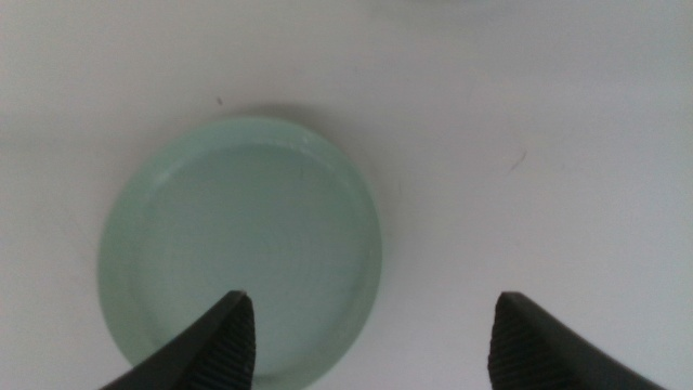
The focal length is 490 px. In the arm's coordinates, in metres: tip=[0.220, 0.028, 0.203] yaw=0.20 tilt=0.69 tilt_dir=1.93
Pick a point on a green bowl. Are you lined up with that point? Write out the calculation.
Green bowl: at (244, 215)
Going straight down, the gripper lands at: (395, 350)
Offset right in the picture ≈ -0.099 m
Offset up in the picture ≈ 0.086 m
Picture right, in the arm's axes = (cos(yaw), sin(yaw)) = (cos(0.20), sin(0.20)) = (0.980, 0.199)
Picture up, in the arm's axes = (-sin(yaw), cos(yaw)) = (-0.199, 0.980)
Move = offset right × picture right + offset up × picture up = -0.099 × (0.980, 0.199) + 0.086 × (-0.199, 0.980) = (-0.114, 0.065) m
New position = tip + move = (0.220, 0.028) + (-0.114, 0.065) = (0.106, 0.093) m
Distance to move = √((-0.114)² + 0.065²) = 0.131 m
Lined up (within 0.02 m)? 0.131 ≥ 0.02, so no
